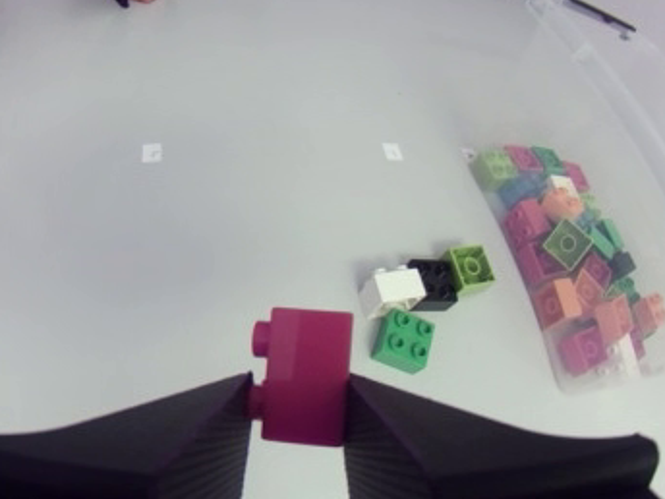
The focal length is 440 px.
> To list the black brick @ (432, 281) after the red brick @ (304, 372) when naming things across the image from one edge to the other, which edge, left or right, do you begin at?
left
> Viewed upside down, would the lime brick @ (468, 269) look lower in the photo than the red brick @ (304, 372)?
yes
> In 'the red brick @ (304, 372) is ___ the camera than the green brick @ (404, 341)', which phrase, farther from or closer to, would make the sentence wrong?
farther from
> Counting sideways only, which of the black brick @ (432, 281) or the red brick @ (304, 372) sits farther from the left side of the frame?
the black brick
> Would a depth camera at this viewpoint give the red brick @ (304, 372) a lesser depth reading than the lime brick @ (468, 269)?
yes
